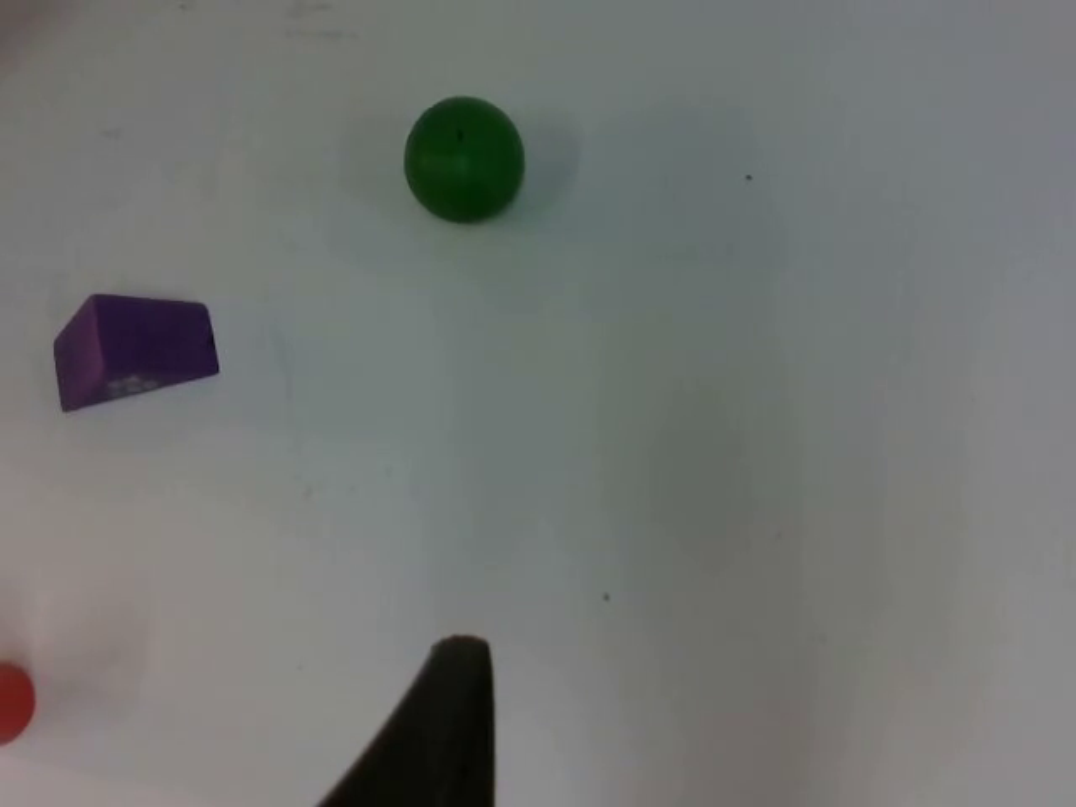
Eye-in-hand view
- If a robot asked for the item further right, in the camera's view, chose wrongly, which did it take, the green ball or the triangular block at pixel column 137, row 348?
- the triangular block
- From the camera's view, which side of the triangular block at pixel column 137, row 348 faces away from the green ball, left or right, so a sideways reach there won't hit the green ball?
- left
- After rotating the image 180 degrees, would the triangular block at pixel column 137, row 348 be shown higher than the green ball?
- yes
